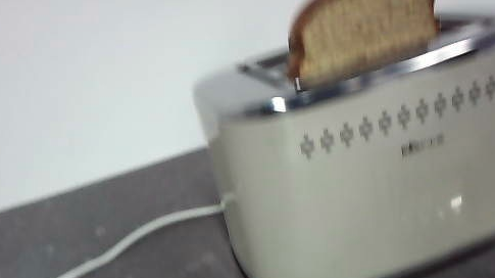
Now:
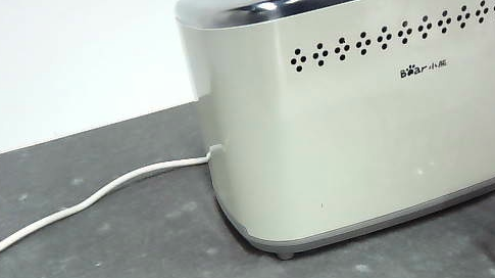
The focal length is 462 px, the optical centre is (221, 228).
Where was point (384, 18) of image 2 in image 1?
[383, 103]
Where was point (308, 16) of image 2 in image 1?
[315, 107]
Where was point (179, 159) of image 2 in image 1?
[195, 208]
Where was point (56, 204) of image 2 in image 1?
[82, 256]
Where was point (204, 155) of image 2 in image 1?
[219, 203]
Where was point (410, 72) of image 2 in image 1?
[411, 146]
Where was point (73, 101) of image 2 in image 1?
[93, 151]
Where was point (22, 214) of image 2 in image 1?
[50, 266]
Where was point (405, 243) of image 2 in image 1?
out of view
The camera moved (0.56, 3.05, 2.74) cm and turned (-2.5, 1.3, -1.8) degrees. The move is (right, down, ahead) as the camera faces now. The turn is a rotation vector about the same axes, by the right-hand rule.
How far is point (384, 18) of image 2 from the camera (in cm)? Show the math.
Same point in image 1: (383, 103)
Lens distortion: small
With the camera's turn undone = (383, 103) rotated by (2.5, -1.3, 1.8) degrees = (377, 87)
Shift in y = 87 − 18 = 69 px
Pixels from centre = 87 − 228 = -141 px
Depth = (focal length × move down − pixels from centre × move ahead) / shift = (462 × 3.05 − (-141) × 2.74) / 69 = (1409.1 − (-386.34)) / 69 = 1795.44 / 69 = 26.0 cm
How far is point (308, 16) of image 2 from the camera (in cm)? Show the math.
Same point in image 1: (315, 107)
Lens distortion: small
With the camera's turn undone = (315, 107) rotated by (2.5, -1.3, 1.8) degrees = (309, 89)
Shift in y = 89 − 16 = 73 px
Pixels from centre = 89 − 228 = -139 px
Depth = (focal length × move down − pixels from centre × move ahead) / shift = (462 × 3.05 − (-139) × 2.74) / 73 = (1409.1 − (-380.86)) / 73 = 1789.96 / 73 = 24.5 cm
